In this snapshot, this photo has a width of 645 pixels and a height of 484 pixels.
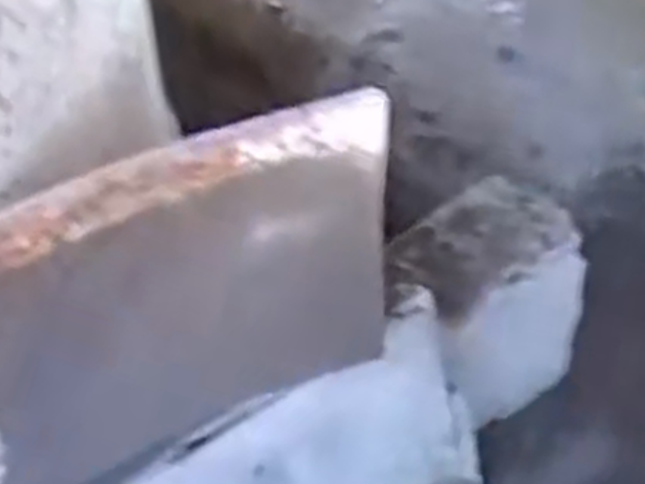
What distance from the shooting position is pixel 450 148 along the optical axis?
1956mm

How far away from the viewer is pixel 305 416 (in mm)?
1162

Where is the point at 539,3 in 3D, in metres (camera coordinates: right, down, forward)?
(0.433, -0.477, 2.234)

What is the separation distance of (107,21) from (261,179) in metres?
0.23

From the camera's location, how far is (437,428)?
1267 millimetres

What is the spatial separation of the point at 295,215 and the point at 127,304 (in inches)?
6.21

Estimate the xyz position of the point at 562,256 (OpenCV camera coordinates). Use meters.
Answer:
(0.313, 0.019, 1.444)

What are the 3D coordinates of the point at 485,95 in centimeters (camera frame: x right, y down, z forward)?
(30.1, -27.0, 205.9)

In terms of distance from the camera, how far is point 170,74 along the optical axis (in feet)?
7.36

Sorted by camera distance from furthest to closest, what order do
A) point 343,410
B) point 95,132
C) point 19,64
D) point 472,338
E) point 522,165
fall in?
point 522,165 > point 472,338 > point 343,410 > point 95,132 > point 19,64

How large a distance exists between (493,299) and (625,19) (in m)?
0.94

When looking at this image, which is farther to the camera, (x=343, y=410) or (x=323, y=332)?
(x=343, y=410)

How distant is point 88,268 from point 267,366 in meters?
0.24

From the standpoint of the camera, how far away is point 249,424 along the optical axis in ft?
3.52

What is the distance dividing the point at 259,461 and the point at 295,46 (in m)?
1.31

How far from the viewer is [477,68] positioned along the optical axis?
210.3 cm

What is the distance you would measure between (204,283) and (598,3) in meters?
1.41

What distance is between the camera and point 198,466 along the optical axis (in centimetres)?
108.1

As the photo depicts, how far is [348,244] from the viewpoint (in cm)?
101.0

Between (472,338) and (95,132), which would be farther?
(472,338)

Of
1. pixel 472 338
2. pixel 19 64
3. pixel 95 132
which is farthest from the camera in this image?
pixel 472 338

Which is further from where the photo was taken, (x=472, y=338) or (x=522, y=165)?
(x=522, y=165)

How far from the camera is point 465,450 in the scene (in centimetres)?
130.4
